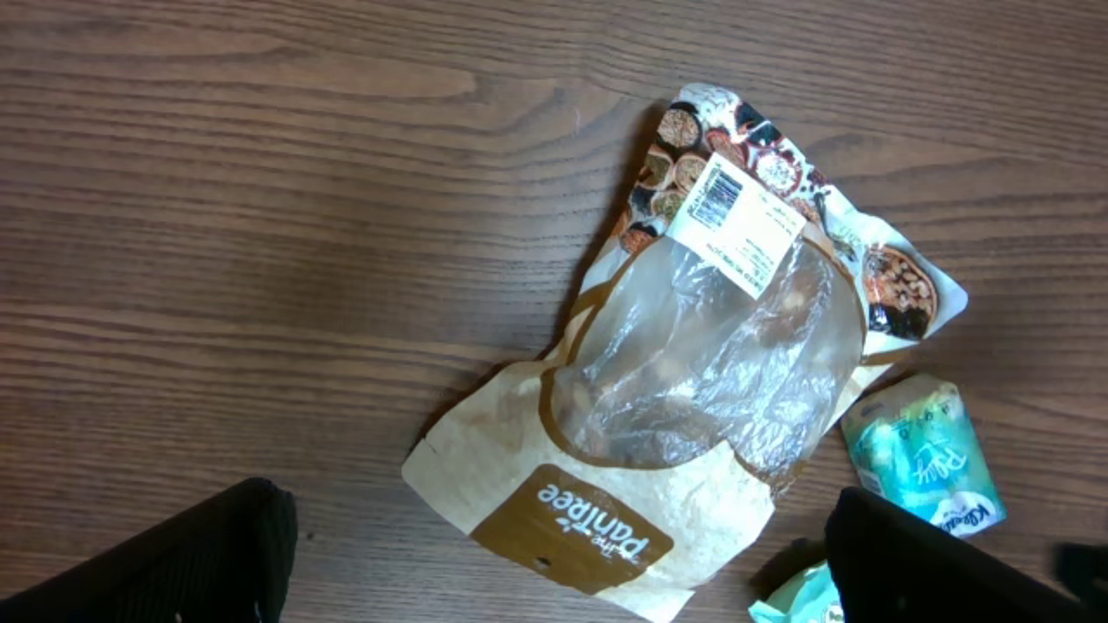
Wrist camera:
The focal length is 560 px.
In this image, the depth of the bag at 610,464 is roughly 22cm.
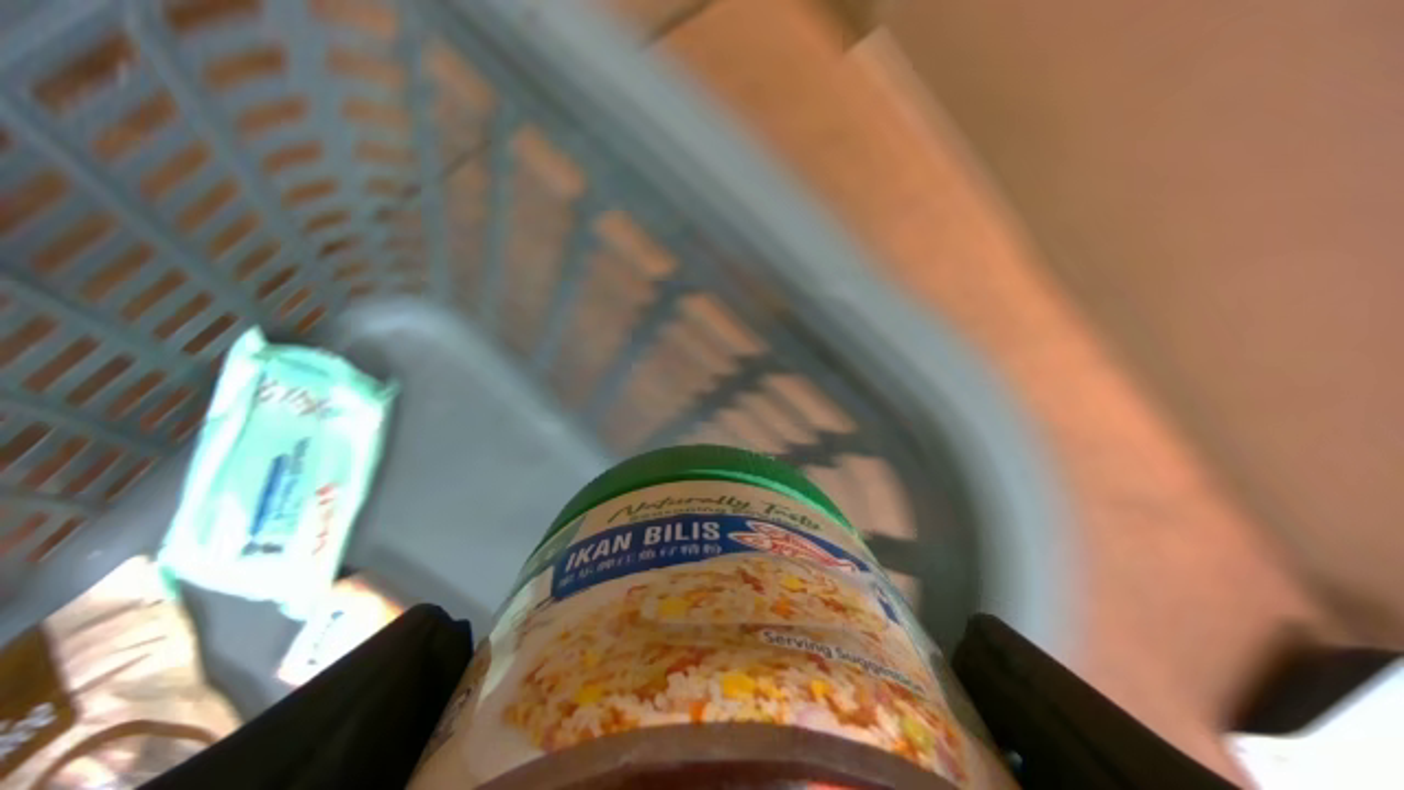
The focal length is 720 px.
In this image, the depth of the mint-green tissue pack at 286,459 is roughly 33cm.
